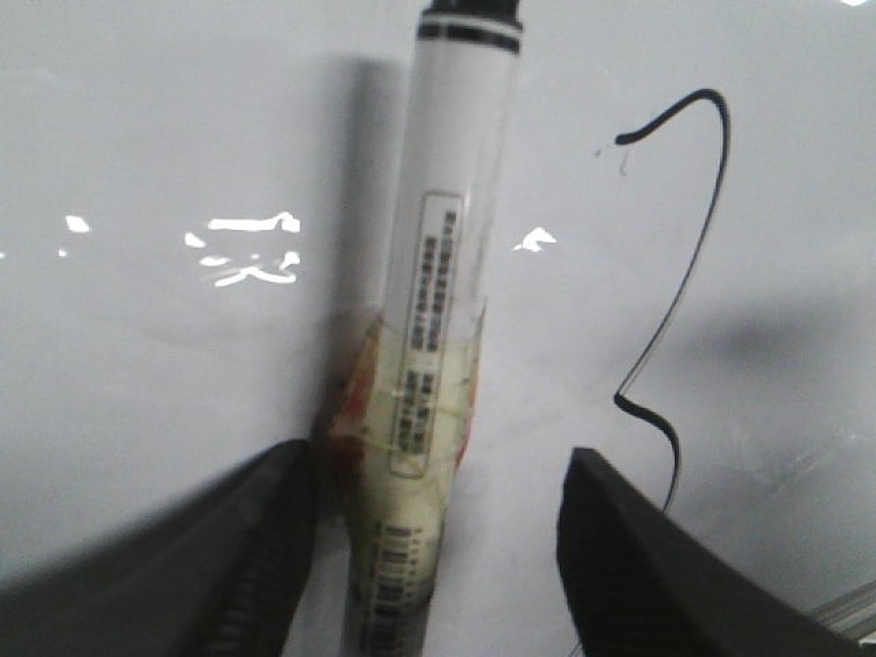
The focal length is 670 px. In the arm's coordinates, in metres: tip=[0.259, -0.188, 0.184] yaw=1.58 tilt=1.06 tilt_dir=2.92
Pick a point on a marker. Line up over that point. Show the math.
Marker: at (438, 274)
Spot straight below the gripper: (436, 493)
Gap right in the picture ≈ -0.016 m
Gap up in the picture ≈ 0.017 m
Picture right, in the arm's axes = (cos(yaw), sin(yaw)) = (cos(1.58), sin(1.58)) = (-0.009, 1.000)
Picture up, in the arm's axes = (-sin(yaw), cos(yaw)) = (-1.000, -0.009)
Move = gap right × picture right + gap up × picture up = -0.016 × (-0.009, 1.000) + 0.017 × (-1.000, -0.009) = (-0.017, -0.016) m
Goal = tip + move = (0.259, -0.188) + (-0.017, -0.016) = (0.242, -0.204) m
Length of the move = √((-0.017)² + (-0.016)²) = 0.023 m
Lined up before moving (within 0.02 m)? 0.023 ≥ 0.02, so no
